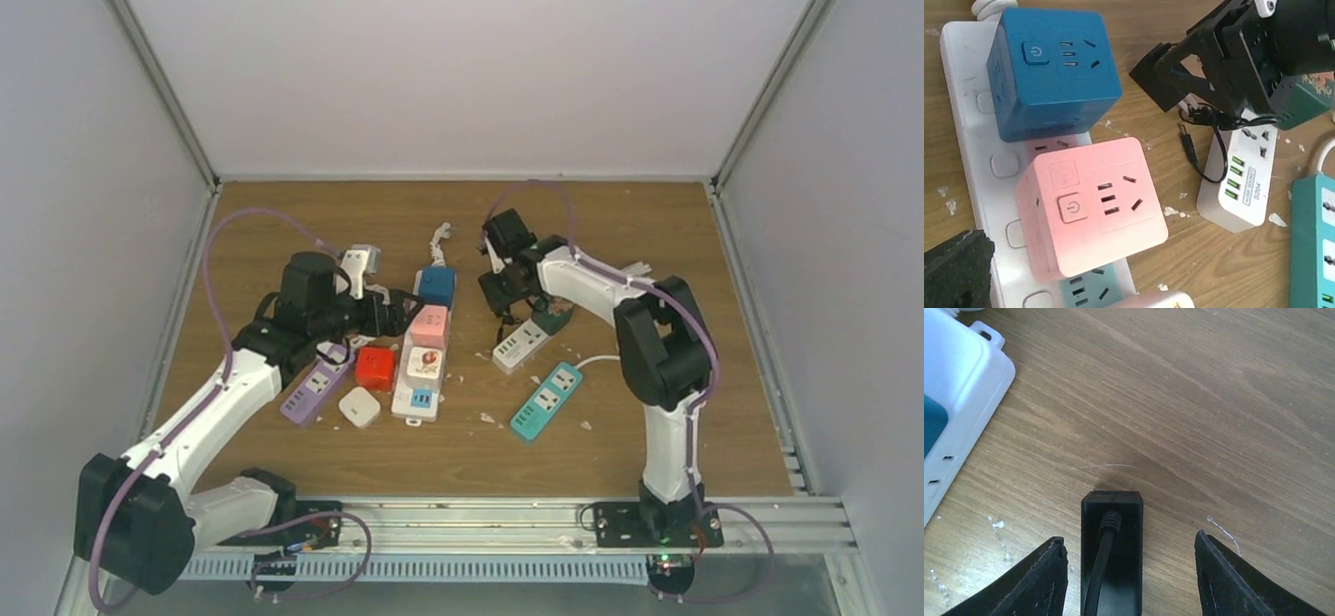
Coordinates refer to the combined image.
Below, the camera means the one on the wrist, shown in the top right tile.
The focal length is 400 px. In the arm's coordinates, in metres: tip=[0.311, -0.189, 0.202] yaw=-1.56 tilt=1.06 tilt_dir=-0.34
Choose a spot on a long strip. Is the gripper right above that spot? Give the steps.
Long strip: at (964, 85)
Spot straight below the gripper: (1023, 299)
Gap right in the picture: about -0.056 m
Gap up in the picture: about 0.119 m
Picture right, in the arm's axes = (cos(yaw), sin(yaw)) = (cos(-1.56), sin(-1.56)) = (0.011, -1.000)
Picture up, in the arm's axes = (-sin(yaw), cos(yaw)) = (1.000, 0.011)
Move = gap right * picture right + gap up * picture up = -0.056 * (0.011, -1.000) + 0.119 * (1.000, 0.011) = (0.118, 0.057) m
New position = tip + move = (0.311, -0.189) + (0.118, 0.057) = (0.429, -0.132) m
Length of the move = sqrt(0.118^2 + 0.057^2) = 0.131 m
Lined up (within 0.02 m)? 0.131 >= 0.02, so no
